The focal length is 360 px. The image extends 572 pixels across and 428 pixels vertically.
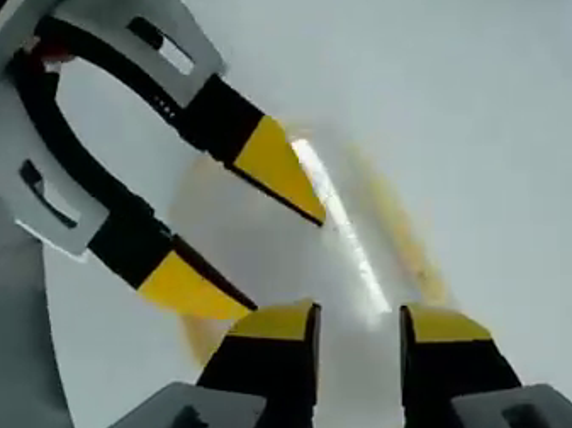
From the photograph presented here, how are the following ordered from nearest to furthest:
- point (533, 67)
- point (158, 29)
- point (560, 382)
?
point (158, 29) < point (560, 382) < point (533, 67)

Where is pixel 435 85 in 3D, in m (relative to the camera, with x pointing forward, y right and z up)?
(0.255, 0.118, 0.101)

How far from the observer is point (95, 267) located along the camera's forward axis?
0.291 metres

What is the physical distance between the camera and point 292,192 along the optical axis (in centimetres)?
12.9

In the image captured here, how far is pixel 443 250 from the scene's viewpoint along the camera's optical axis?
215mm

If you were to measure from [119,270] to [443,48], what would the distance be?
293 mm

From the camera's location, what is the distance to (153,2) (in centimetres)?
9.3

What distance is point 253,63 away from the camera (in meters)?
0.317

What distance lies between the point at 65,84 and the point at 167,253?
453mm

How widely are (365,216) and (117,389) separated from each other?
24.4 cm

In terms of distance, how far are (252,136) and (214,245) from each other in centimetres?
16.2

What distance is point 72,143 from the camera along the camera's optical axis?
0.316ft

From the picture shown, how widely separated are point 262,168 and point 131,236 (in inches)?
1.95

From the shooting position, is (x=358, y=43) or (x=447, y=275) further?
(x=358, y=43)

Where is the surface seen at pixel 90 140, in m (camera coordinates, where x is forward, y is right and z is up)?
(0.351, -0.219, 0.069)

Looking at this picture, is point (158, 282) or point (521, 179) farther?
point (521, 179)

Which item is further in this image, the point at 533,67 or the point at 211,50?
the point at 533,67

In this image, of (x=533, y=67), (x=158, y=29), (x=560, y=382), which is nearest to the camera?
(x=158, y=29)

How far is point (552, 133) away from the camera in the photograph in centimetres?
21.2

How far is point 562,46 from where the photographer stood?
229 millimetres

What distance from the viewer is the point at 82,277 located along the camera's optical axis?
0.961ft

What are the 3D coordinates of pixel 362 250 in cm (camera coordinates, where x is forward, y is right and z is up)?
(23.2, 4.9, -2.5)

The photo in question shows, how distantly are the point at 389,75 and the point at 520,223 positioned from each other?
0.158 m
